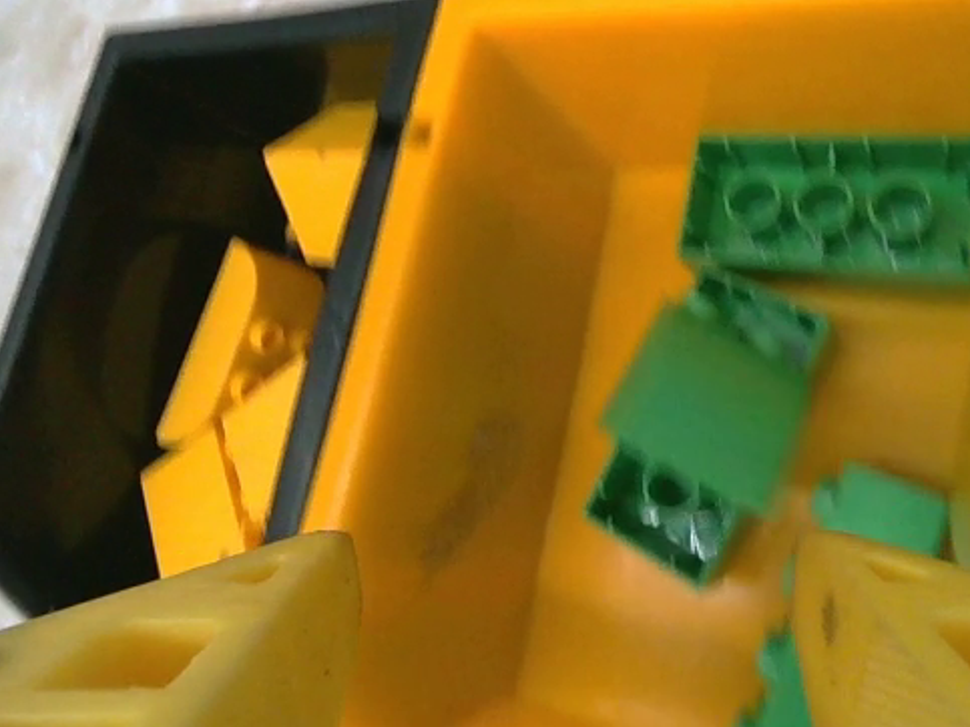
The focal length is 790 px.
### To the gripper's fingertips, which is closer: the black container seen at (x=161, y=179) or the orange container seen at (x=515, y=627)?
The orange container

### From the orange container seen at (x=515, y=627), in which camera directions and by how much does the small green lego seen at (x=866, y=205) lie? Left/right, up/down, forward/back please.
Right 3.1 inches, up 4.0 inches, back 0.8 inches

